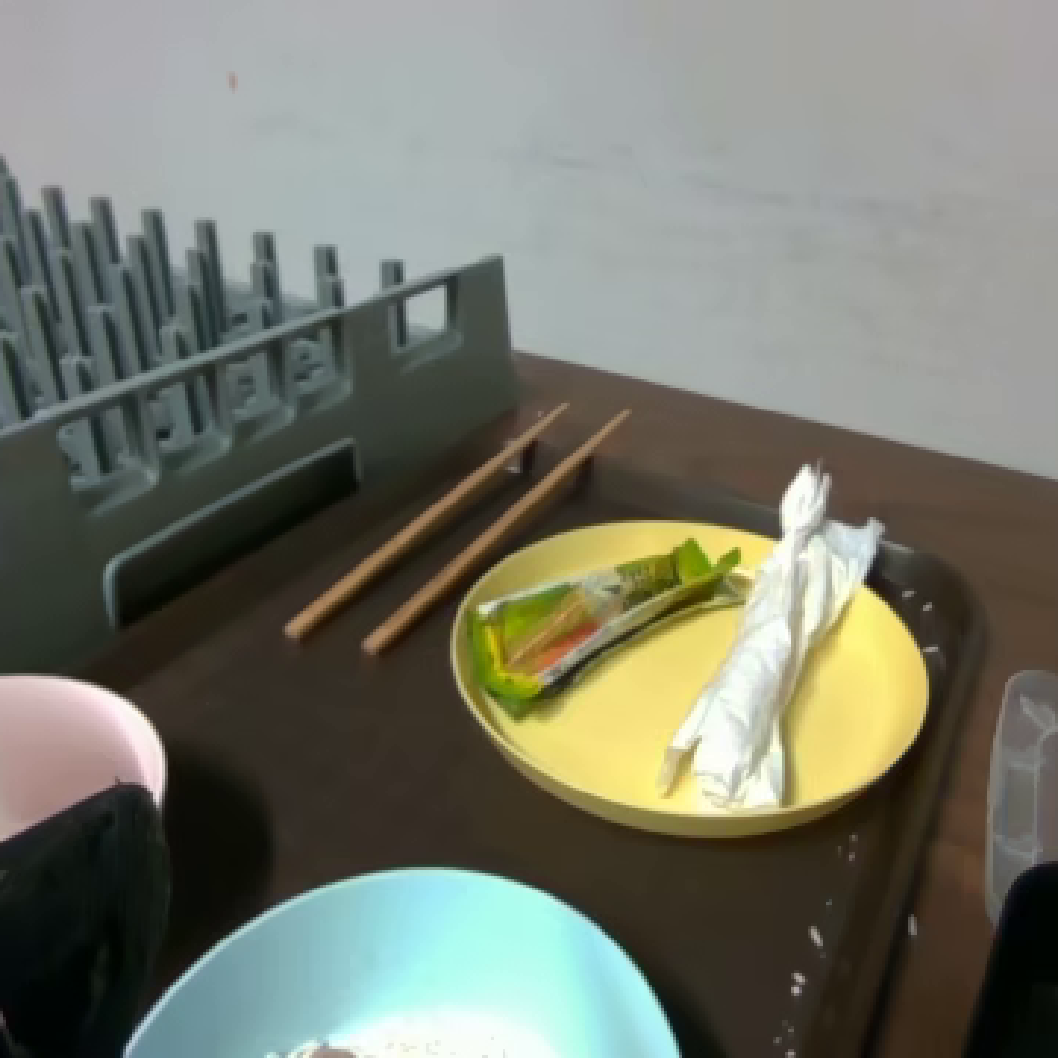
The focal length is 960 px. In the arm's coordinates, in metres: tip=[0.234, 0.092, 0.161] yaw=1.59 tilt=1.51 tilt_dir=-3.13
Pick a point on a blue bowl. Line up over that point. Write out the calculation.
Blue bowl: at (430, 971)
Going straight down, the gripper lands: below the image
Offset right in the image: about -0.046 m
Offset up in the image: about 0.091 m
Image right, in the arm's axes = (cos(yaw), sin(yaw)) = (cos(1.59), sin(1.59)) = (-0.019, 1.000)
Image up, in the arm's axes = (-sin(yaw), cos(yaw)) = (-1.000, -0.019)
Move = offset right * image right + offset up * image up = -0.046 * (-0.019, 1.000) + 0.091 * (-1.000, -0.019) = (-0.090, -0.048) m
New position = tip + move = (0.234, 0.092) + (-0.090, -0.048) = (0.144, 0.044) m
Distance to move = sqrt((-0.090)^2 + (-0.048)^2) = 0.102 m
Already lined up (within 0.02 m)? 0.102 >= 0.02, so no
